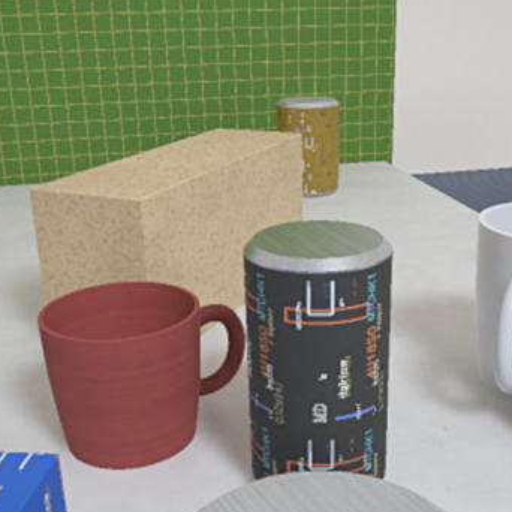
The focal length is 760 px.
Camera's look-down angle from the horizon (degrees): 18
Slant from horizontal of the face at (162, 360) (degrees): 88
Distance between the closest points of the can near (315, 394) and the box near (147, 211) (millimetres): 117
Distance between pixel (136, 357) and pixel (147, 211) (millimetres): 123
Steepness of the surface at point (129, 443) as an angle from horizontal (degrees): 83
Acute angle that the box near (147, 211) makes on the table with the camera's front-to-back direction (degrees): 27
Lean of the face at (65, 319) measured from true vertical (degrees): 2
